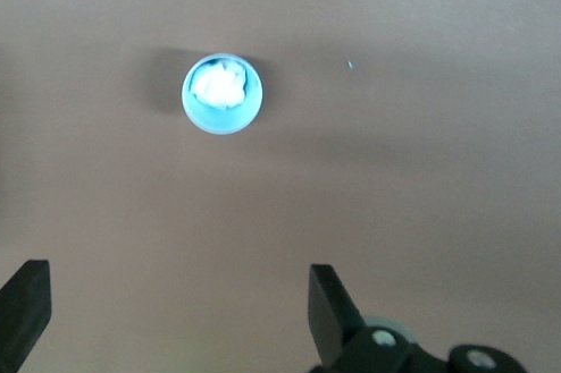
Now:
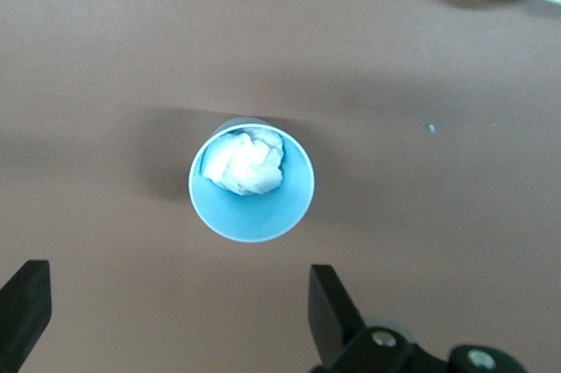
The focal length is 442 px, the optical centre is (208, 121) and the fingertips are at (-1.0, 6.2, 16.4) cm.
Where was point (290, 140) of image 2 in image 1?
[249, 68]
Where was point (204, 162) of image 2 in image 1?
[192, 82]
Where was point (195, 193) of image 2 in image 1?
[186, 103]
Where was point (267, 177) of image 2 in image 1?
[234, 94]
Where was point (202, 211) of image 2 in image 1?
[190, 112]
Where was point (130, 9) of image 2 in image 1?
out of view
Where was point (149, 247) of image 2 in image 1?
[153, 147]
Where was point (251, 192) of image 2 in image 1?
[223, 105]
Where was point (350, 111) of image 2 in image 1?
[293, 52]
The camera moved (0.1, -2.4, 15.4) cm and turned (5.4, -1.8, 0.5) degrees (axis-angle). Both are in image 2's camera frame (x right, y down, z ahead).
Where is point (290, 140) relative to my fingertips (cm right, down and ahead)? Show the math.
In image 1: (249, 68)
Lens distortion: small
Without the rotation = (249, 68) rotated by (-5.4, 1.8, -0.5) degrees = (262, 109)
Disparity in y = 109 - 140 = -31 px
Pixels from centre = 109 - 121 = -12 px
Depth = (focal length · move down - pixels from centre · move ahead) / disparity = (442 · (-2.4) - (-12) · 15.4) / (-31) = (-1060.8 - (-184.8)) / (-31) = -876 / (-31) = 28.3 cm
Right of the camera = (x - centre x) · depth / focal length = (290 - 208) · 28.3 / 442 = 5.3 cm
Down from the camera = (y - centre y) · depth / focal length = (140 - 121) · 28.3 / 442 = 1.2 cm
From the fingertips = (right, down, depth) - fingertips = (5.3, 1.2, 28.3) - (-1.0, 6.2, 16.4) = (6.3, -5.0, 11.9) cm
Between the fingers? no
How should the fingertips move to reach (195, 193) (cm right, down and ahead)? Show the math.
In image 1: (186, 103)
Lens distortion: small
Without the rotation = (186, 103) rotated by (-5.4, 1.8, -0.5) degrees = (200, 145)
Disparity in y = 145 - 193 = -48 px
Pixels from centre = 145 - 121 = 24 px
Depth = (focal length · move down - pixels from centre · move ahead) / disparity = (442 · (-2.4) - 24 · 15.4) / (-48) = (-1060.8 - 369.6) / (-48) = -1430.4 / (-48) = 29.8 cm
Right of the camera = (x - centre x) · depth / focal length = (195 - 208) · 29.8 / 442 = -0.9 cm
Down from the camera = (y - centre y) · depth / focal length = (193 - 121) · 29.8 / 442 = 4.9 cm
From the fingertips = (right, down, depth) - fingertips = (-0.9, 4.9, 29.8) - (-1.0, 6.2, 16.4) = (0.1, -1.3, 13.4) cm
Between the fingers? no
